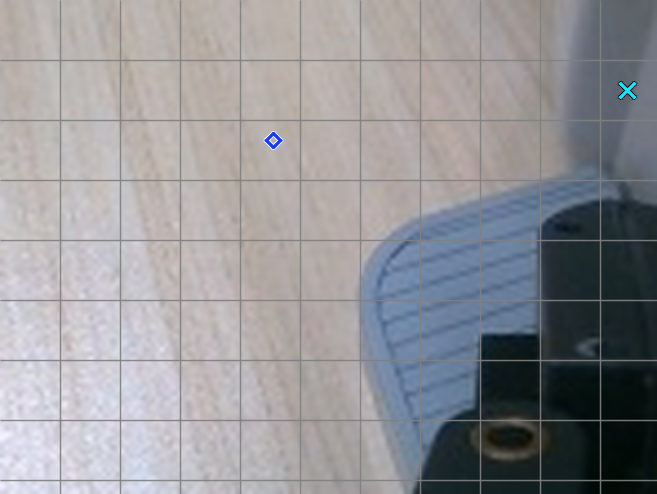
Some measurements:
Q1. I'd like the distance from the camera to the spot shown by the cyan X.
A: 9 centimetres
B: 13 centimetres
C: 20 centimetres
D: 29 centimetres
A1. A

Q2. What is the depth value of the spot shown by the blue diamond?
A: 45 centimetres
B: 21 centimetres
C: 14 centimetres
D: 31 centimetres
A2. C

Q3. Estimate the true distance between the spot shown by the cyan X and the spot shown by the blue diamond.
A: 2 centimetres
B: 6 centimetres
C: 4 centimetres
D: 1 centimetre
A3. B

